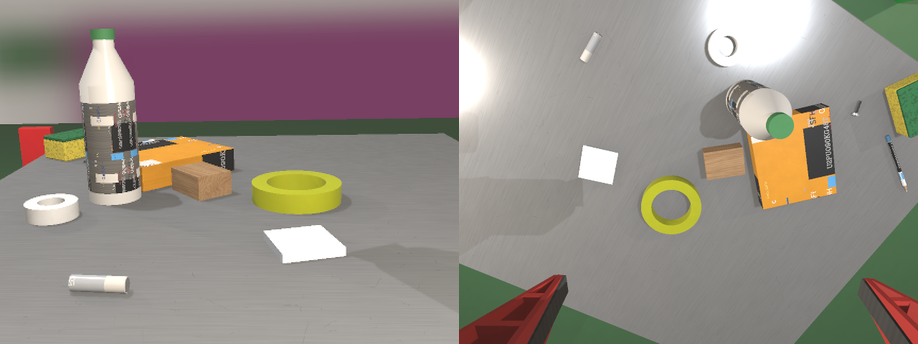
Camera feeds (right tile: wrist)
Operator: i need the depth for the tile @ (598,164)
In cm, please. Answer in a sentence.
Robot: It's about 62.3 cm away.
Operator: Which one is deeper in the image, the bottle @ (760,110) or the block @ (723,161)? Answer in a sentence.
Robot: The block is deeper.
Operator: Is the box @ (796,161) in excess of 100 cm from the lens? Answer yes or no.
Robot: no
